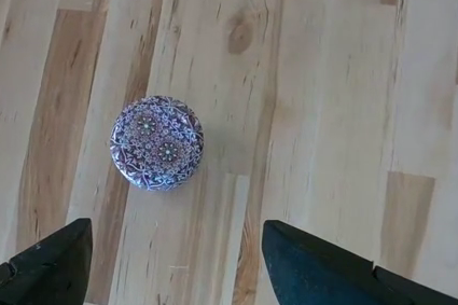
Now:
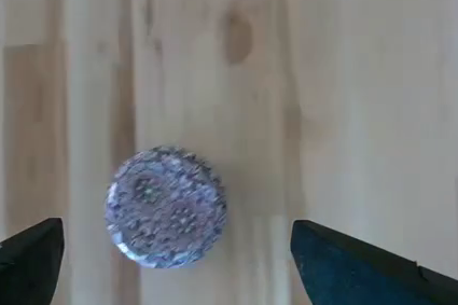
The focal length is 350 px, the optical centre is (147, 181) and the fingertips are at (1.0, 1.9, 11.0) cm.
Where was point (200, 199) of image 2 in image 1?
[184, 138]
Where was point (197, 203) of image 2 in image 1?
[181, 141]
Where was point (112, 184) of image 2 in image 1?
[120, 116]
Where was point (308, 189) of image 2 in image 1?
[273, 158]
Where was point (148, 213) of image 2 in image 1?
[142, 142]
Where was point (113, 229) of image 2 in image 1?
[114, 149]
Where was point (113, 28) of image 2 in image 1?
[146, 11]
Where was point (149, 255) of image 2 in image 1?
[137, 173]
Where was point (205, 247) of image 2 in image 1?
[180, 174]
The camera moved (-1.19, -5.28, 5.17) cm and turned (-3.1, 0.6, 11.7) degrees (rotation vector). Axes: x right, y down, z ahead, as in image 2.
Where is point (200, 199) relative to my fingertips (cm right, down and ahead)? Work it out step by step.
Match in image 1: (184, 138)
Lens distortion: small
With the camera's turn undone = (184, 138) rotated by (3.1, -0.6, -11.7) degrees = (169, 112)
Shift in y = 112 - 199 = -87 px
Pixels from centre = 112 - 181 = -69 px
Depth = (focal length * move down - pixels from centre * move ahead) / shift = (350 * (-5.28) - (-69) * 5.17) / (-87) = (-1848 - (-356.73)) / (-87) = -1491.27 / (-87) = 17.1 cm
Right of the camera = (x - centre x) * depth / focal length = (200 - 147) * 17.1 / 350 = 2.6 cm
Down from the camera = (y - centre y) * depth / focal length = (199 - 181) * 17.1 / 350 = 0.9 cm
Offset = (right, down, depth) - fingertips = (2.6, 0.9, 17.1) - (1.0, 1.9, 11.0) = (1.6, -1.0, 6.1) cm
Between the fingers? no
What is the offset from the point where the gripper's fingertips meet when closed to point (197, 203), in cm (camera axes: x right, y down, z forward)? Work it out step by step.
Match in image 1: (181, 141)
Lens distortion: small
With the camera's turn undone = (181, 141) rotated by (3.1, -0.6, -11.7) degrees = (167, 116)
Shift in y = 116 - 203 = -87 px
Pixels from centre = 116 - 181 = -65 px
Depth = (focal length * move down - pixels from centre * move ahead) / shift = (350 * (-5.28) - (-65) * 5.17) / (-87) = (-1848 - (-336.05)) / (-87) = -1511.95 / (-87) = 17.4 cm
Right of the camera = (x - centre x) * depth / focal length = (197 - 147) * 17.4 / 350 = 2.5 cm
Down from the camera = (y - centre y) * depth / focal length = (203 - 181) * 17.4 / 350 = 1.1 cm
Offset = (right, down, depth) - fingertips = (2.5, 1.1, 17.4) - (1.0, 1.9, 11.0) = (1.5, -0.8, 6.4) cm
Between the fingers? no
